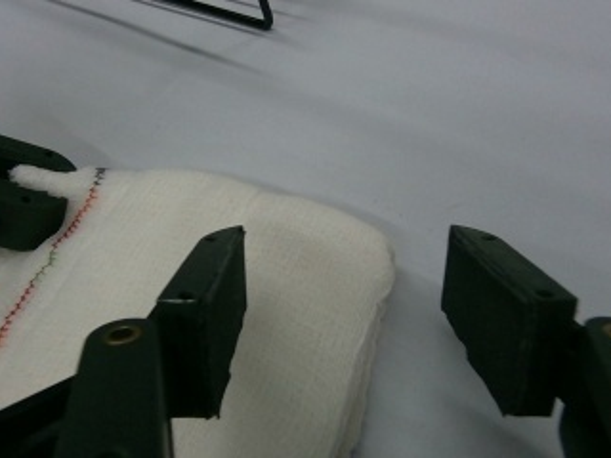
<question>Point to the cloth, then give the depth in m.</question>
<answer>(x=308, y=287), 0.09 metres</answer>
